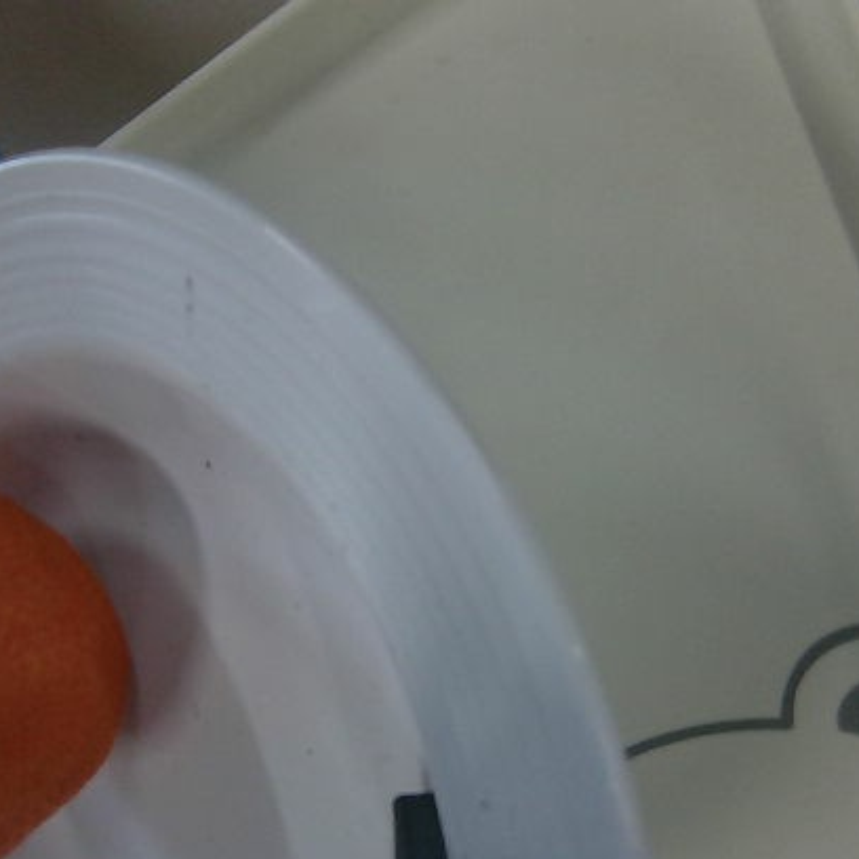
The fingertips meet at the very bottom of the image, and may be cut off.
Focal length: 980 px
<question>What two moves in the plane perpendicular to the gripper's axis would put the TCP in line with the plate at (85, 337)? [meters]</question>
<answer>left: 0.060 m, then up: 0.084 m</answer>
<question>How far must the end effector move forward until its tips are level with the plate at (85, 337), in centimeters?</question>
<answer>0.5 cm</answer>
